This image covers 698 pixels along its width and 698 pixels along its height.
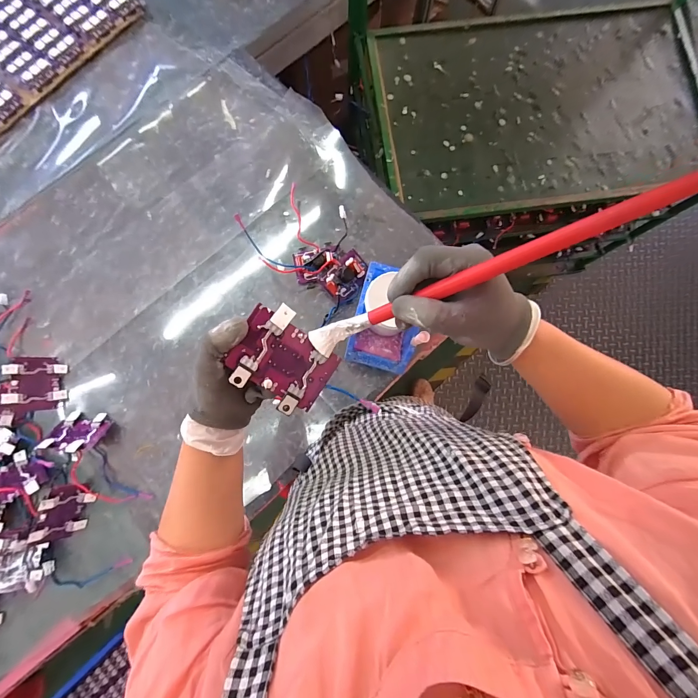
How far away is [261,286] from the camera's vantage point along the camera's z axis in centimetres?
66.3

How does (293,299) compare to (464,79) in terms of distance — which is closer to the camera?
(293,299)

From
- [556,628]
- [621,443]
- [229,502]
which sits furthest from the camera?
[229,502]

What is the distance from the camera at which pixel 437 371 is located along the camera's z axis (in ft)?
4.636

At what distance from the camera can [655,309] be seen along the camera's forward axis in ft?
4.858

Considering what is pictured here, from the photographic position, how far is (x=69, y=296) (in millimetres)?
652

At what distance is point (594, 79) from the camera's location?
2.828ft

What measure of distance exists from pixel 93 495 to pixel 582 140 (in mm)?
1360

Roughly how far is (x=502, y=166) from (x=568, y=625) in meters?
0.922

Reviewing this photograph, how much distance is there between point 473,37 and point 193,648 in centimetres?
129.7

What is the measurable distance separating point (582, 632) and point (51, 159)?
1.062 meters

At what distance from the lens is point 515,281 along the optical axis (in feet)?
4.814

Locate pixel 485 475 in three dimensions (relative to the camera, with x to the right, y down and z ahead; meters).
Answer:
(0.099, 0.092, 0.238)

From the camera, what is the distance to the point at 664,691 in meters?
0.133

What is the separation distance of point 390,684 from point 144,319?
686mm

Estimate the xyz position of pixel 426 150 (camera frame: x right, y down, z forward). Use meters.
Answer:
(0.196, -0.500, 0.824)

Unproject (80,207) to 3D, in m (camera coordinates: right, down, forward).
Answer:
(-0.557, -0.294, 0.679)

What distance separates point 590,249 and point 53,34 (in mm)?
1612

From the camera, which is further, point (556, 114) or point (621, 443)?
point (556, 114)

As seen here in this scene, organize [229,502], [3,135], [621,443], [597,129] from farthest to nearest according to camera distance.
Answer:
1. [597,129]
2. [3,135]
3. [229,502]
4. [621,443]

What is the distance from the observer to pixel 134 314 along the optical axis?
0.649 m

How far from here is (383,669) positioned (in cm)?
16.2

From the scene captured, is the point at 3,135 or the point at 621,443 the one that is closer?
the point at 621,443
